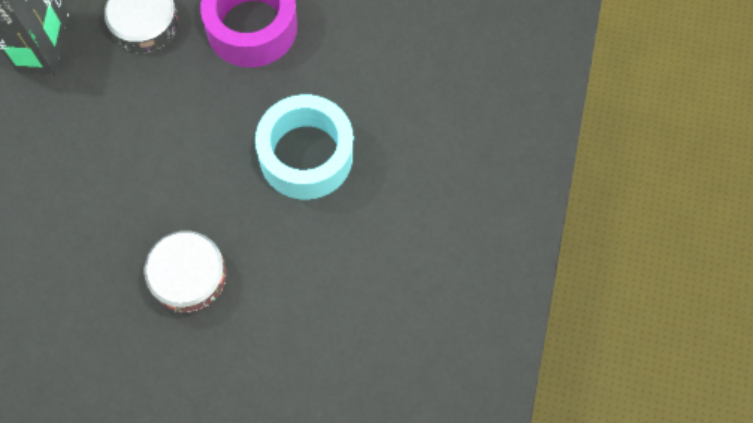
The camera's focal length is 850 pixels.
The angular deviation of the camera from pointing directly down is 20 degrees.
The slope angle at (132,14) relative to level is 0 degrees.
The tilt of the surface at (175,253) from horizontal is 0 degrees.
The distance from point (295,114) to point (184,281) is 0.227 metres.
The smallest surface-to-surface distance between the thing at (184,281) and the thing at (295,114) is 0.096 metres.
